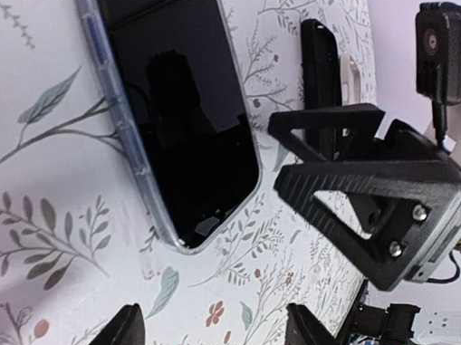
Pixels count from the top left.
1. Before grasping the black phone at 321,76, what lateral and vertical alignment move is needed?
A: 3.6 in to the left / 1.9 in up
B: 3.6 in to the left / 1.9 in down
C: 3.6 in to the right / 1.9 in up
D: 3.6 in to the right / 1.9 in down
C
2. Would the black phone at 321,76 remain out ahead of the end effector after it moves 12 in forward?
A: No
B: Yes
A
